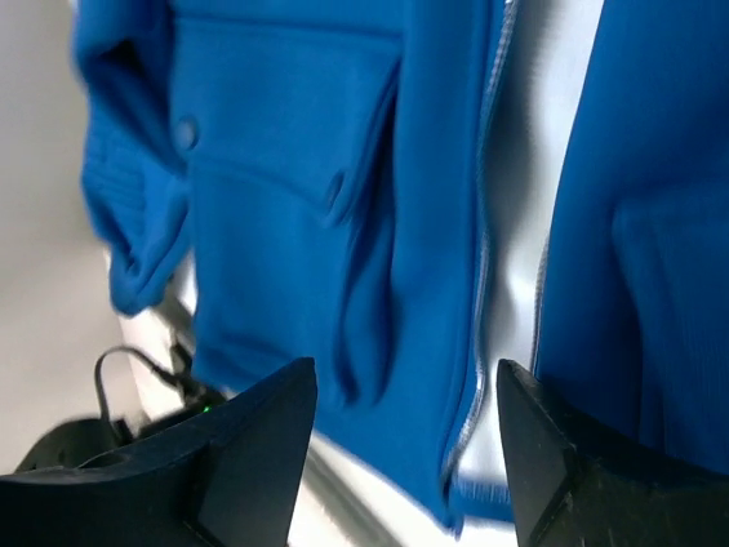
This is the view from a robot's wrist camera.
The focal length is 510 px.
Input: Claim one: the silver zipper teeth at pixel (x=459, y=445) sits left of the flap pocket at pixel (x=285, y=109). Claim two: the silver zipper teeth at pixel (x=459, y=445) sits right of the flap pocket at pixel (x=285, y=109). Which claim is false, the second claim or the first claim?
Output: the first claim
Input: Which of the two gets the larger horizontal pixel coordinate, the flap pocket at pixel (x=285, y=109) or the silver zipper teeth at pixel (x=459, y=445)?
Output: the silver zipper teeth
